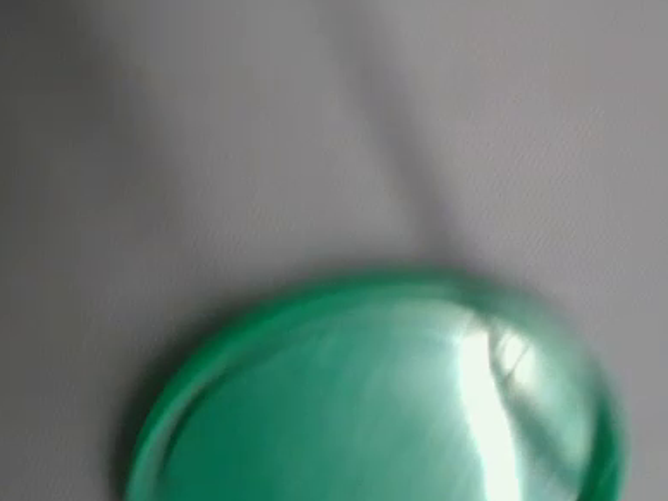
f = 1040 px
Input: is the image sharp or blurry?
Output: It's blurry, with soft edges and little fine detail.
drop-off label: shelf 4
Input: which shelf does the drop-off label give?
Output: shelf 4
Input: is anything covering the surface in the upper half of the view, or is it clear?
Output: It's clear apart from some soft shadows.
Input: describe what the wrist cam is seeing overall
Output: A shiny green rounded object sits at the bottom of the frame, cut off by the lower edge, with bright reflections on its right side. The rest is a plain grey surface with a few dark, soft shadows across it.
Input: please estimate depth for the point at 360,173
Output: Looks like 0.171 m.
